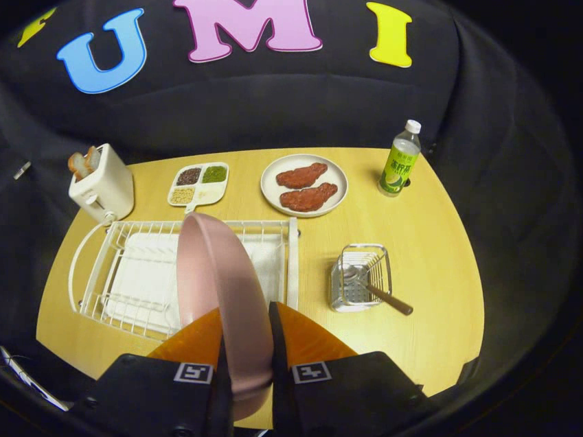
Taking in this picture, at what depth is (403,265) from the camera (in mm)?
396

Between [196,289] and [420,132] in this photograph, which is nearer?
[196,289]

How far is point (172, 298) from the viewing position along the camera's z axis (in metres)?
0.341

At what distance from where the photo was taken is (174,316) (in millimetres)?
320

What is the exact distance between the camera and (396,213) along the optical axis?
475 millimetres

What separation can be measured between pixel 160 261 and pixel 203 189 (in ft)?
0.730

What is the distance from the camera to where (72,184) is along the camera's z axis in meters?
0.346

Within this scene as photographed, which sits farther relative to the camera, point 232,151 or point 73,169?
point 232,151

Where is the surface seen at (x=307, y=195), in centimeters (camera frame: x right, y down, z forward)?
(3.5, -5.8, 48.7)

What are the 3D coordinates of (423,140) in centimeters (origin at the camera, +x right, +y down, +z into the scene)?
(52.3, -33.4, 71.3)

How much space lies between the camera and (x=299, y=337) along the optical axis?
0.318 feet

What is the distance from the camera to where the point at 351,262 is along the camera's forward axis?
0.359m

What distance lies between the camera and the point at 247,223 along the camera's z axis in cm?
38.7

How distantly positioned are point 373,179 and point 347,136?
0.765 feet

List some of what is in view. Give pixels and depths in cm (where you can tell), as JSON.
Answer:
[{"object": "four-part seasoning tray", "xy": [199, 185], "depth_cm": 51.6}, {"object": "small wire basket", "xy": [359, 276]}, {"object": "bottle", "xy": [399, 159], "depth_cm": 40.7}, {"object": "pink plate", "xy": [215, 269]}, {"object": "spoon", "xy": [384, 296]}, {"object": "white toaster", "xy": [102, 185], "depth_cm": 36.6}]

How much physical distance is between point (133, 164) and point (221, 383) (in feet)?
2.682

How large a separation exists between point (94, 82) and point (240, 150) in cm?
56.3

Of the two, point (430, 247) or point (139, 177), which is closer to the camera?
point (430, 247)
